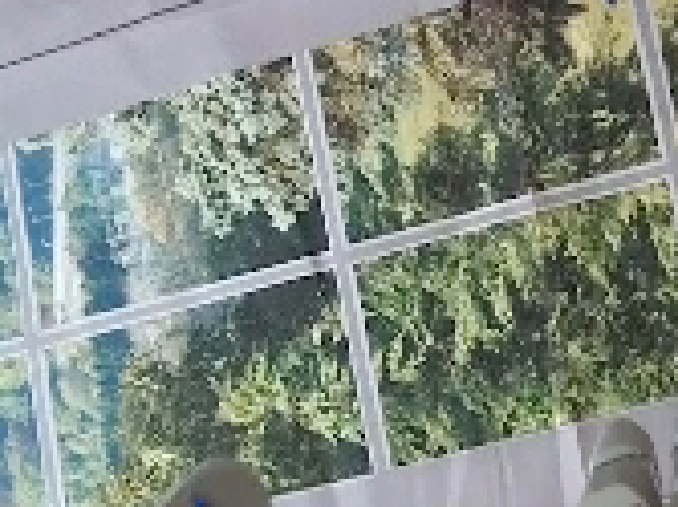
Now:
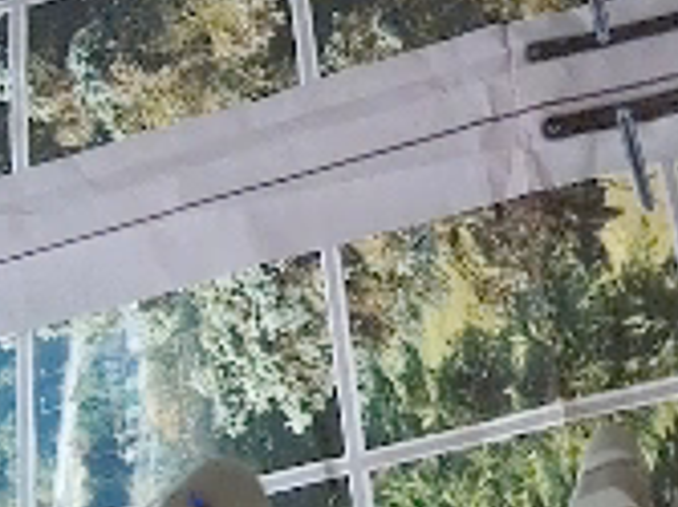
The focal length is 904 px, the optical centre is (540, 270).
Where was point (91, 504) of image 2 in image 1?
[91, 304]
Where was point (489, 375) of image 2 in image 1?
[462, 171]
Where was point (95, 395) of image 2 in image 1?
[84, 203]
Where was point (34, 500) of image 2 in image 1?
[36, 303]
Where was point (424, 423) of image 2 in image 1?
[403, 218]
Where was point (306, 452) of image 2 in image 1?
[291, 248]
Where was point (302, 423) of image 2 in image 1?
[286, 222]
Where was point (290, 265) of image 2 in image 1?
[264, 71]
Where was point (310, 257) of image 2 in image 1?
[283, 62]
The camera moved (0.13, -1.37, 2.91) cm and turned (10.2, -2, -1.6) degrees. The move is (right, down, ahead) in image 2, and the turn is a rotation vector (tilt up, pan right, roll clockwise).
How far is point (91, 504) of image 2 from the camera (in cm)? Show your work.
Match in image 1: (91, 304)
Lens distortion: small, but non-square pixels can throw off triangulation
Depth ≈ 51.5 cm
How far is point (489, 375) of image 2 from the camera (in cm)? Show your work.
Match in image 1: (462, 171)
Lens distortion: small, but non-square pixels can throw off triangulation
Depth ≈ 49.7 cm
